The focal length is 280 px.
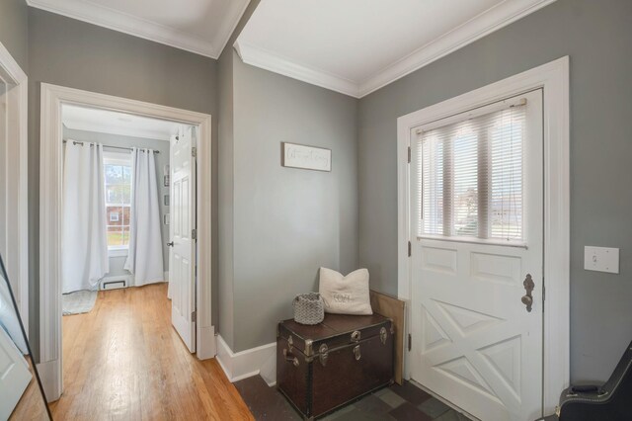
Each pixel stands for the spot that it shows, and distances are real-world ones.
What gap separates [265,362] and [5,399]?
1412 millimetres

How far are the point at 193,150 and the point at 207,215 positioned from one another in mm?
597

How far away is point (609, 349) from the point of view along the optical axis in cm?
130

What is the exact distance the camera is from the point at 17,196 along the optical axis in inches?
65.7

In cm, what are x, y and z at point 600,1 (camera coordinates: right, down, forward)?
(134, -98, 132)

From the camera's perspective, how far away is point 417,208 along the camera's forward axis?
216cm

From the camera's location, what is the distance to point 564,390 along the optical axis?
1.37m

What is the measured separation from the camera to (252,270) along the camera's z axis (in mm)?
2156

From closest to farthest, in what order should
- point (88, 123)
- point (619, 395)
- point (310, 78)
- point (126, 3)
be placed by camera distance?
point (619, 395) < point (126, 3) < point (310, 78) < point (88, 123)

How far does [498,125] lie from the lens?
170 centimetres

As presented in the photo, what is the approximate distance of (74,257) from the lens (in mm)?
4289

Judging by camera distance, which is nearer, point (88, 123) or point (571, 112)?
point (571, 112)

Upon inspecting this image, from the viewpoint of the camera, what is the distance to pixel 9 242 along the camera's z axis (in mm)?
1628

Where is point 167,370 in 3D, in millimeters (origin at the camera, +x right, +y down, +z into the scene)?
(-1182, 1268, 2236)

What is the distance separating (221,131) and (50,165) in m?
1.14

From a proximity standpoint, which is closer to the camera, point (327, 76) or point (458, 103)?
point (458, 103)

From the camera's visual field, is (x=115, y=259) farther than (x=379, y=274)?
Yes

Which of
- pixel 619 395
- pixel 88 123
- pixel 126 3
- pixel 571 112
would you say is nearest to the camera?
pixel 619 395

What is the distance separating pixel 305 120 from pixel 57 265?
81.4 inches

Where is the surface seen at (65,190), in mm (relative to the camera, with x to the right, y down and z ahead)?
(-3765, -304, 4230)

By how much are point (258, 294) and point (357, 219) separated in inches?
45.7

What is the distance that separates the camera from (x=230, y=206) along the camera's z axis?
2.14m

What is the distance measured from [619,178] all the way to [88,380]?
11.3 feet
